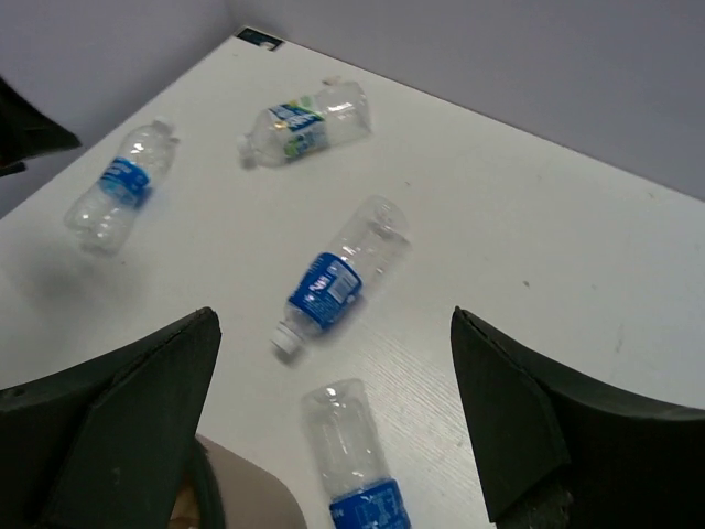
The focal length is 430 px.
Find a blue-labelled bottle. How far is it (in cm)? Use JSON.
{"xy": [370, 241], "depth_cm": 55.7}
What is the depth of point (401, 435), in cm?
43.6
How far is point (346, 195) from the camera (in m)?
0.601
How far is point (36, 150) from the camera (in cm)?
39.4
